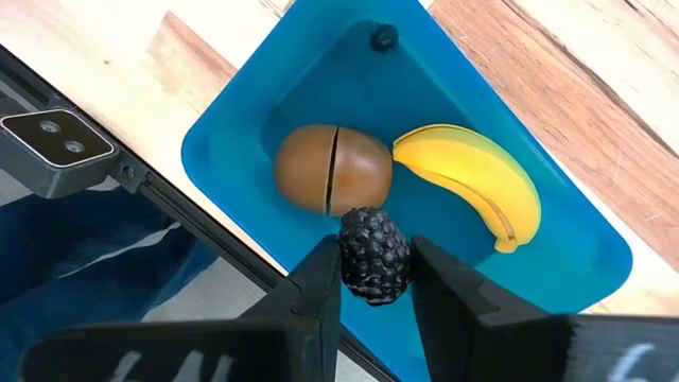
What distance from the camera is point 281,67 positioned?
175mm

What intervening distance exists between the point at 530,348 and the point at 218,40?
224 mm

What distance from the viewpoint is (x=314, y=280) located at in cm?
7.4

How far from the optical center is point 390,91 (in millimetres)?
202

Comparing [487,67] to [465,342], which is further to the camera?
[487,67]

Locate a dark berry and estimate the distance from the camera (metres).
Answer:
(373, 249), 0.095 metres

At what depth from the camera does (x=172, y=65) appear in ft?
0.71

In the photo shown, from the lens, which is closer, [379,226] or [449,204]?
[379,226]

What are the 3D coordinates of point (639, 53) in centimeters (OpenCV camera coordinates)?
(15.6, -7.3, 18.1)

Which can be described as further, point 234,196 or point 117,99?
point 117,99

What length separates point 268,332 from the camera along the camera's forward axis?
0.04 m

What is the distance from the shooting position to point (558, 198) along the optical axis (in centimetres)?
17.7

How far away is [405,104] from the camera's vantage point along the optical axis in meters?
0.20

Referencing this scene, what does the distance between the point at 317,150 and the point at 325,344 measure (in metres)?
0.12

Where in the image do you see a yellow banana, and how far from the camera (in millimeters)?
(467, 180), 182 millimeters

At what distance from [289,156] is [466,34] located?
0.12m

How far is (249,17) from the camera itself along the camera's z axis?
202mm

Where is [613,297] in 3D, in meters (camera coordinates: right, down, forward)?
(0.177, 0.071, 0.226)

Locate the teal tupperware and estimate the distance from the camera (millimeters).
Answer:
(245, 118), 192 millimeters

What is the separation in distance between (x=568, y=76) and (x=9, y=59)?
354mm
